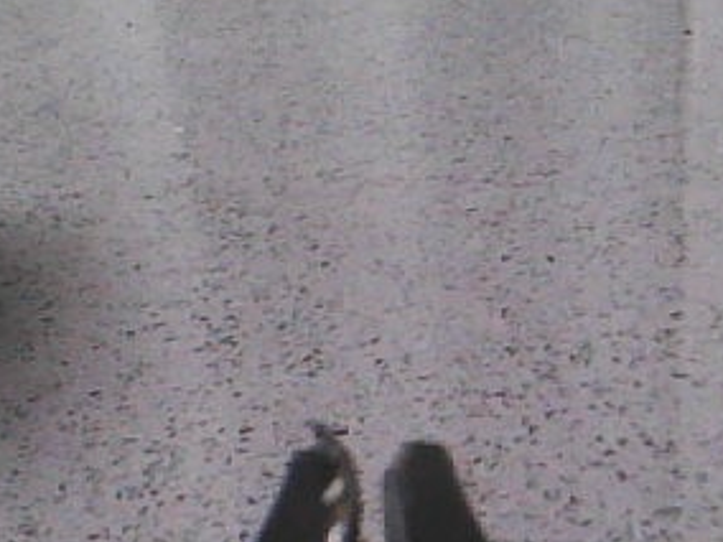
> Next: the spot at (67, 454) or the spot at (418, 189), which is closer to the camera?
The spot at (67, 454).
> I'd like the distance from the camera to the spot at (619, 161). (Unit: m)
Around 0.372 m.
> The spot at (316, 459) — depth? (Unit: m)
Around 0.112 m.
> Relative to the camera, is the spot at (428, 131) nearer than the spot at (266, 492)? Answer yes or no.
No.
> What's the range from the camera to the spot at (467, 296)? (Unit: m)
Around 0.312 m.
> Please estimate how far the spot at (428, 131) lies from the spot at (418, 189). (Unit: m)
Around 0.043 m.
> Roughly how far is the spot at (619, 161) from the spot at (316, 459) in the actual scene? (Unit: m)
Around 0.277 m.
